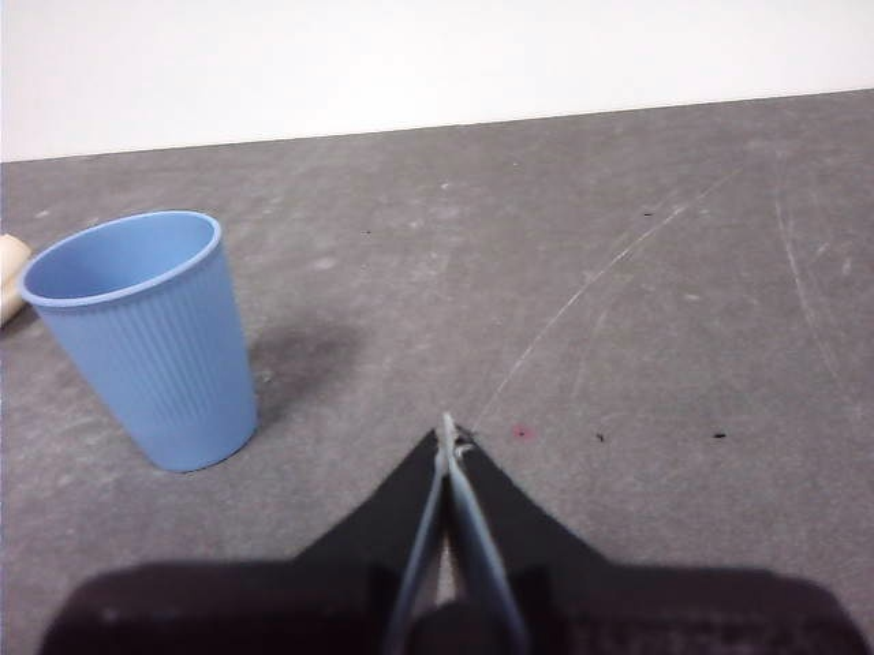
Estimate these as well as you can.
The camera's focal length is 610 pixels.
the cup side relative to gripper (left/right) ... left
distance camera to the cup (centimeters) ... 24.7
